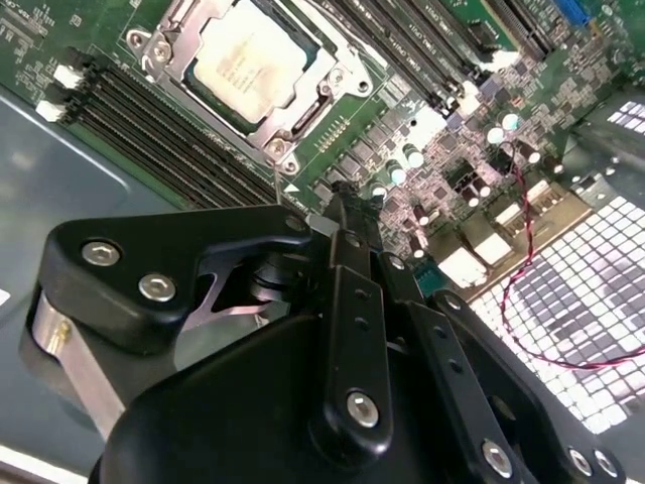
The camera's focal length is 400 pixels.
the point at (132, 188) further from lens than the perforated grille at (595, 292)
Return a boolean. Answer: true
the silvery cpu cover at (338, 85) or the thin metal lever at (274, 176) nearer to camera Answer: the silvery cpu cover
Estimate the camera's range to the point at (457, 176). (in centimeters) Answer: 21.8 cm
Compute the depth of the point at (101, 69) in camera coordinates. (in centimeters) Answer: 18.6 cm
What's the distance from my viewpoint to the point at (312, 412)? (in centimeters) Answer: 6.3 cm
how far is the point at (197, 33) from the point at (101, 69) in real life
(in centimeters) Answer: 5.0 cm
